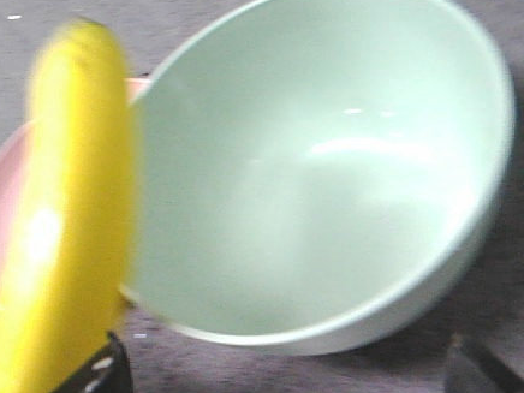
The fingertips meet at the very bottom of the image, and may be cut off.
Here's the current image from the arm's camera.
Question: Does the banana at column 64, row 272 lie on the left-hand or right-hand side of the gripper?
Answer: That's left.

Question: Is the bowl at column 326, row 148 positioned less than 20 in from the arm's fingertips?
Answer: yes

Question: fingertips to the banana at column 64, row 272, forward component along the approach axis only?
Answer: Roughly 3.1 in ahead of the tips.

